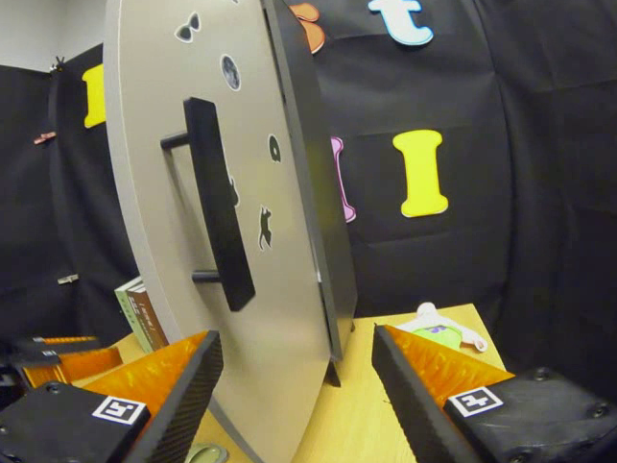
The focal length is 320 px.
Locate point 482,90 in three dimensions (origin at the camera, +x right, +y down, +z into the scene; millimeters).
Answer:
(612, -520, 831)

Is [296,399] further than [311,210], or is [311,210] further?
[311,210]

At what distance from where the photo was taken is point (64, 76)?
91.3 cm

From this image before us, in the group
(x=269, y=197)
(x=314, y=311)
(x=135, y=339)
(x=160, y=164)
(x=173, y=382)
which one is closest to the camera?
(x=173, y=382)

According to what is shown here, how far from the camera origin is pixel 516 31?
60.5 cm

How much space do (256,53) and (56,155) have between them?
4.147 feet

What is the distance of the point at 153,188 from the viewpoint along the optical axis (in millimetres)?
157

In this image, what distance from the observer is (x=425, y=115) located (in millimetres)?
891

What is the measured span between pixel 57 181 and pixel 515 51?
191.1 centimetres

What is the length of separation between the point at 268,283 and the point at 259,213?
82 mm

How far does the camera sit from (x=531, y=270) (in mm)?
879

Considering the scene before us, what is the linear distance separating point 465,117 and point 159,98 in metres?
1.002

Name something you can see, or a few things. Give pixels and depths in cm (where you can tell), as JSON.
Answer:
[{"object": "door", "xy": [192, 207], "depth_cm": 19.4}, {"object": "table", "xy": [344, 447]}]

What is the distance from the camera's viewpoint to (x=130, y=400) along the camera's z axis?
0.077 meters

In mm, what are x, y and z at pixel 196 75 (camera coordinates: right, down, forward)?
(-90, -140, 205)

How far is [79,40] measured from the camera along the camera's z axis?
91.0cm

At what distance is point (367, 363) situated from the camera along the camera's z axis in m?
0.744

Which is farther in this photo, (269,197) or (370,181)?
(370,181)
